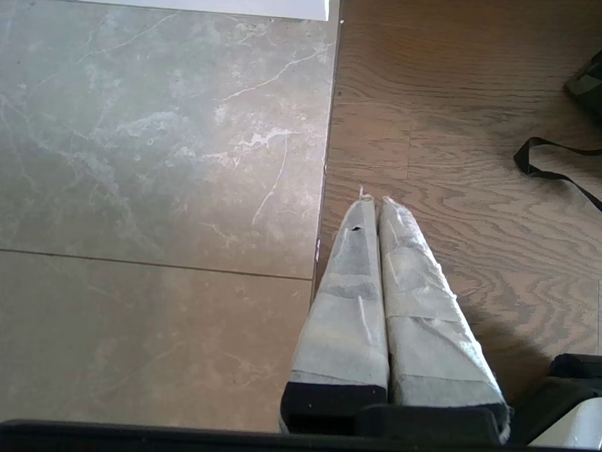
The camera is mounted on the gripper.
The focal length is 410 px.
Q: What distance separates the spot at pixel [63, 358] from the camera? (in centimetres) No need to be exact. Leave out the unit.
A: 63
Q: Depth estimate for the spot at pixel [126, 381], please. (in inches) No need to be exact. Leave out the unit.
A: 24
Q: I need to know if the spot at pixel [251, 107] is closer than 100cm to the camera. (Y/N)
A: Y.
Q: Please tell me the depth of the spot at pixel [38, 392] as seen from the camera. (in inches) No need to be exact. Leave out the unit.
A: 25
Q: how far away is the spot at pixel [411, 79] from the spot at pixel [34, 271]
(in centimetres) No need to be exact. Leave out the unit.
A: 66
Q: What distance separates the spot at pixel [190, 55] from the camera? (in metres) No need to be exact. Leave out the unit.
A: 0.68
